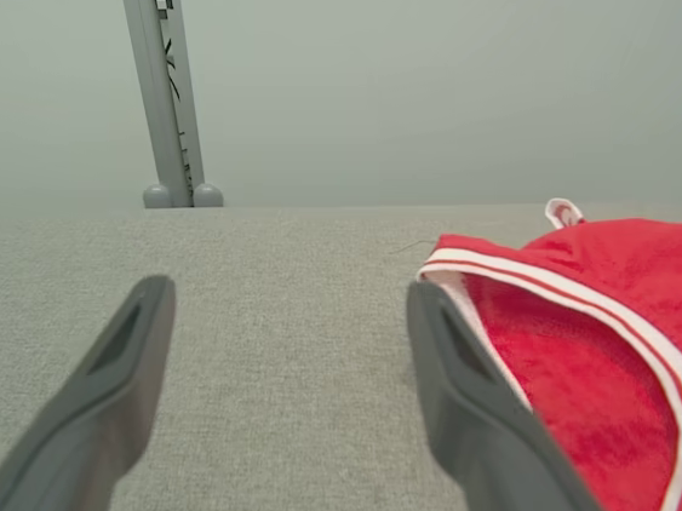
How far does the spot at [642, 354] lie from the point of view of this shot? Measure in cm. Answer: 23.0cm.
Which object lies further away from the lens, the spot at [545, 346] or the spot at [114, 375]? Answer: The spot at [545, 346].
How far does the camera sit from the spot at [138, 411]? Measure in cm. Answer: 8.3cm.
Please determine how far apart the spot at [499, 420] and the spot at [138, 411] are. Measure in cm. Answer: 5.0cm.
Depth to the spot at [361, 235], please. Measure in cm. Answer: 44.0cm.
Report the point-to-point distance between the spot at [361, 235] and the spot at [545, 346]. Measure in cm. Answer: 20.5cm.
